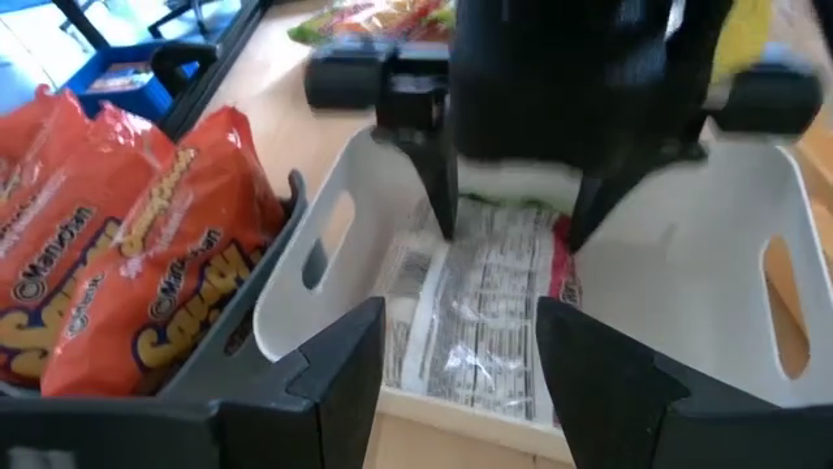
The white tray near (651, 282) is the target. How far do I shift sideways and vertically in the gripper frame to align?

right by 11.5 centimetres and down by 4.4 centimetres

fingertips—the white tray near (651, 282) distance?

16.4 centimetres

